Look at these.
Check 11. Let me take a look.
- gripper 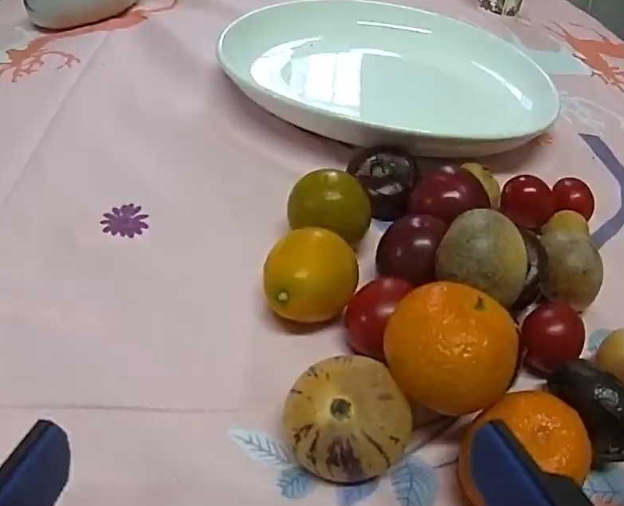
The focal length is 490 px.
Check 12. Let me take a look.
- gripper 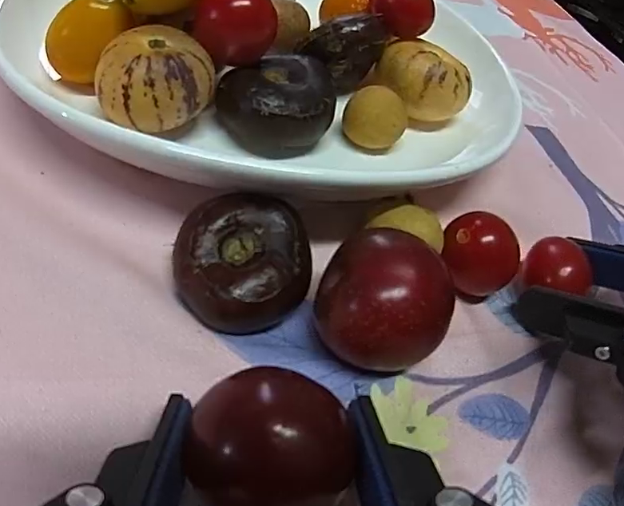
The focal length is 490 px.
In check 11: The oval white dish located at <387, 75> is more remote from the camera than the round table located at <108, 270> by 156 mm.
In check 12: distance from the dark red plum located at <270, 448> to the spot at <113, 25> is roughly 155 mm
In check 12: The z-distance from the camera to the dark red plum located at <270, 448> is 91 mm.
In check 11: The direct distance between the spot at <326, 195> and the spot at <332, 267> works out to 42 mm.
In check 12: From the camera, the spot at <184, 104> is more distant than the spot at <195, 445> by 61 mm.
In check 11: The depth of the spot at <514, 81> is 369 mm.
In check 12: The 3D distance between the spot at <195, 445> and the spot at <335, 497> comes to 33 mm.
